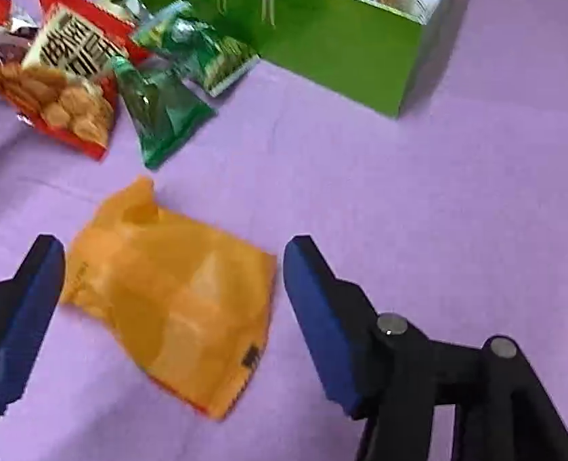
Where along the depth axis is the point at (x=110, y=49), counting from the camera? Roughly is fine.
21 cm
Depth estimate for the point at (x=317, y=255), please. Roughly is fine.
11 cm
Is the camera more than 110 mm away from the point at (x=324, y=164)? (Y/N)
Y
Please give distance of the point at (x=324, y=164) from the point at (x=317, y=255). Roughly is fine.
12 cm
